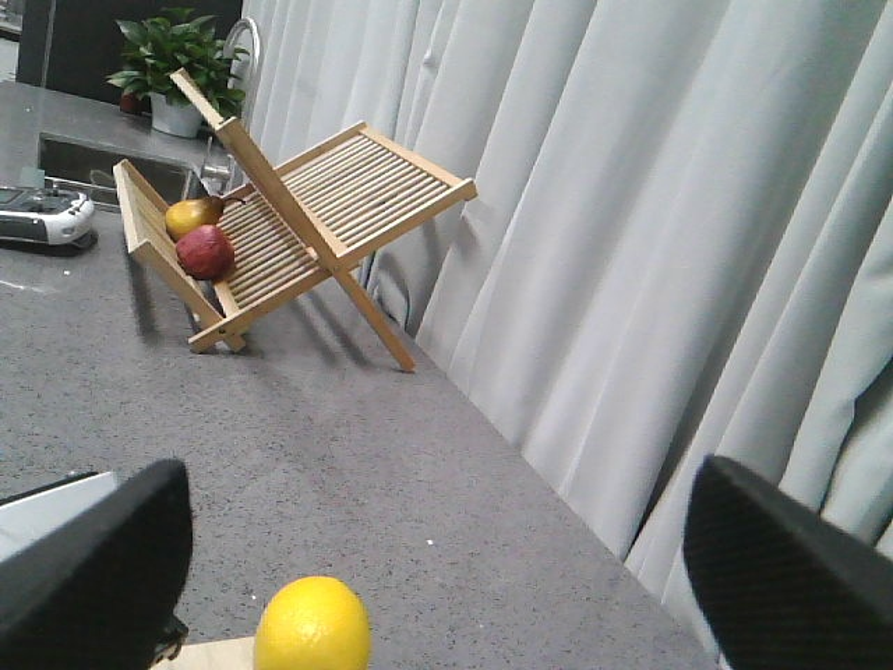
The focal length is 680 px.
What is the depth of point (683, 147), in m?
0.68
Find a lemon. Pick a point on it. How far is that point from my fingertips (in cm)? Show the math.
Where the fingertips would meet: at (455, 506), depth ≈ 11.7 cm
Lemon: at (314, 621), depth ≈ 36.6 cm
Ahead = object depth − fingertip depth = 36.6 − 11.7 = 24.9 cm
Right of the fingertips ≈ -7.3 cm
Down from the fingertips ≈ 12.8 cm
Distance = √(ahead² + right² + down²) = √(24.9² + (-7.3)² + 12.8²) = 28.9 cm
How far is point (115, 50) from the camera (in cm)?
205.8
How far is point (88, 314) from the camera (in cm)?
79.8
